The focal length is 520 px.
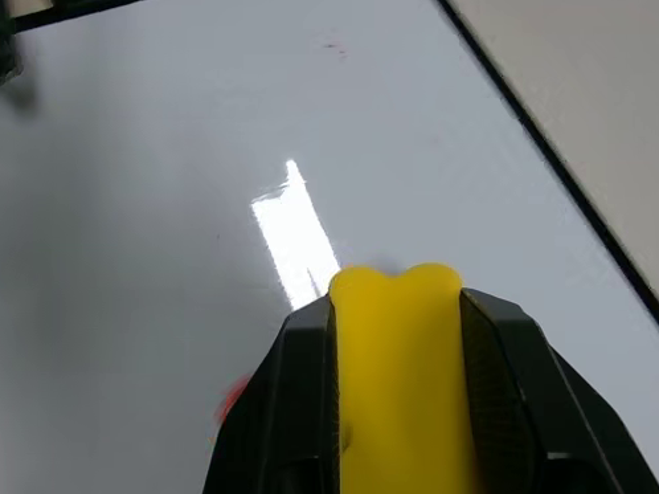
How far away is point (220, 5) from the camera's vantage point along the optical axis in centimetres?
14.7

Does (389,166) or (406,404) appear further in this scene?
(389,166)

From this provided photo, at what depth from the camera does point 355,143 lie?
13.5 cm

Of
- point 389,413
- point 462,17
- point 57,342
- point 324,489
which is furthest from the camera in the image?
point 462,17

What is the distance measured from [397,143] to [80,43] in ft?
0.285

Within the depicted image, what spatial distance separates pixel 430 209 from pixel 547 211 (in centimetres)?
2.9

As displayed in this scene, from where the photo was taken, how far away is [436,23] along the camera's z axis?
150 millimetres

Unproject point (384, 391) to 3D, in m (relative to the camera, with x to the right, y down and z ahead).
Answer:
(0.009, 0.024, 0.087)

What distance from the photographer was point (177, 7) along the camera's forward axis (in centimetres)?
14.6

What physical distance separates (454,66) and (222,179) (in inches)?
2.79

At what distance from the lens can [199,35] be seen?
14.4cm

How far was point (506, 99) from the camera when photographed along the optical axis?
14.2 centimetres

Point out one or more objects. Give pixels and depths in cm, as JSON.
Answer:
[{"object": "yellow eraser", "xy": [400, 401], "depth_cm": 8.6}]

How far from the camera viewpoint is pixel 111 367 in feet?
0.365

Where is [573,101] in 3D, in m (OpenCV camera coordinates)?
(0.068, -0.041, 0.144)

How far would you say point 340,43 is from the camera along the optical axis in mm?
146

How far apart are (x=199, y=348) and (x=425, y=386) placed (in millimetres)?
53

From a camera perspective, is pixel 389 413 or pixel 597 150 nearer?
pixel 389 413
